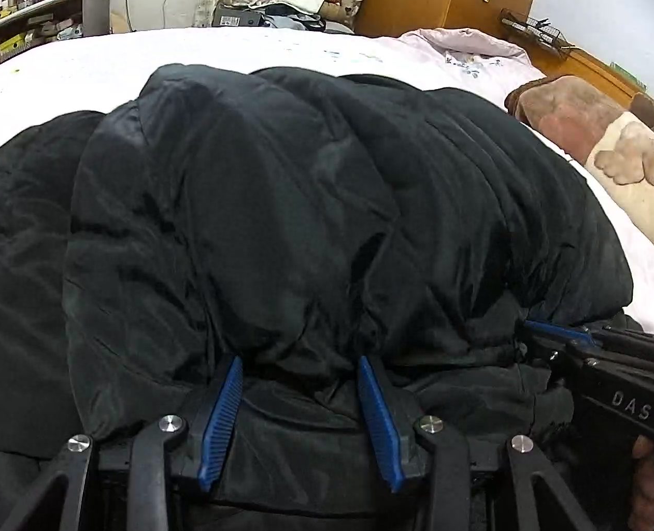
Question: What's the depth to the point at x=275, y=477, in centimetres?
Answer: 7.6 cm.

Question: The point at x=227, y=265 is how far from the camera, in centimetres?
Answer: 10.2 cm.

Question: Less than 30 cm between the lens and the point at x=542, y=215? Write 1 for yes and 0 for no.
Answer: 1

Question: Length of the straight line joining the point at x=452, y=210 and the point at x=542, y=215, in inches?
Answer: 2.5 in.

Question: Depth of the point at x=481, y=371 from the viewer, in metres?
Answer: 0.113 m.

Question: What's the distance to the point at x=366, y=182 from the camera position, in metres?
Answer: 0.119 m.

